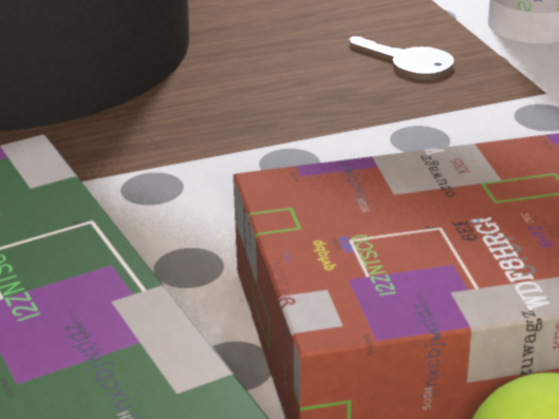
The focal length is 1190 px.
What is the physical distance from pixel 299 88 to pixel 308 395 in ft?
0.76

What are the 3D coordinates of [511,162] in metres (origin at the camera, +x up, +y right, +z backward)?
(0.015, 0.074, -0.384)

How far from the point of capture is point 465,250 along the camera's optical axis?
0.34 m

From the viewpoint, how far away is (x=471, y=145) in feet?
1.29

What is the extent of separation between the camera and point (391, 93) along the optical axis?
512 mm

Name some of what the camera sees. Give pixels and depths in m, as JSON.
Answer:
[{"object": "key", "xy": [410, 59], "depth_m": 0.532}]

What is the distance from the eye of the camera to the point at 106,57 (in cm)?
49.2

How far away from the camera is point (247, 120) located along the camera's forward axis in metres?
0.49

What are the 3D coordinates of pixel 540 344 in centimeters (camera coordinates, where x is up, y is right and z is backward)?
(-3.6, 6.9, -32.0)

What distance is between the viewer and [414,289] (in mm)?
327

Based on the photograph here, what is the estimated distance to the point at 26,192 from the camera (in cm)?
38.8

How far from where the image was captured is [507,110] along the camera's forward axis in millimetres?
498

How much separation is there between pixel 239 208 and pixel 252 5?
9.51 inches
